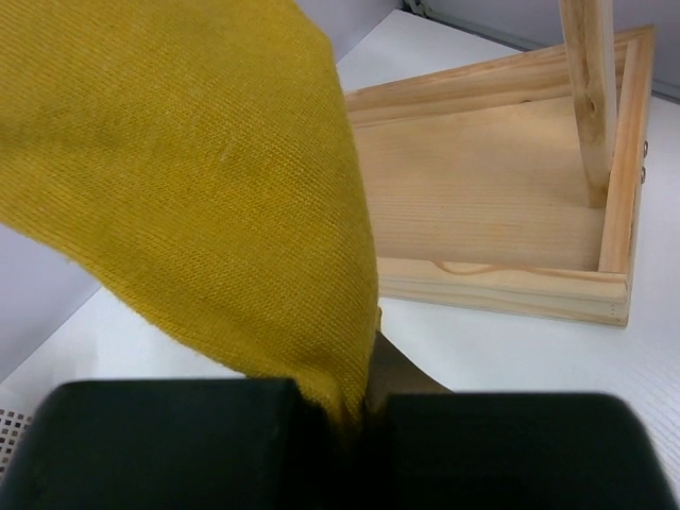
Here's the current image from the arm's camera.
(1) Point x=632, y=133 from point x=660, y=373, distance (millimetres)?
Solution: 160 millimetres
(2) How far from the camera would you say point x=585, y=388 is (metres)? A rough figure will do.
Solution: 0.27 metres
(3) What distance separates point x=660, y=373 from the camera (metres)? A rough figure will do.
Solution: 0.26 metres
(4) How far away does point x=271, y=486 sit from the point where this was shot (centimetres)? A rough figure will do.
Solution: 3 centimetres
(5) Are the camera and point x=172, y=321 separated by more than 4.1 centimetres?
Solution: Yes
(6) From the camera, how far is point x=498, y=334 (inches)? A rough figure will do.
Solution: 13 inches
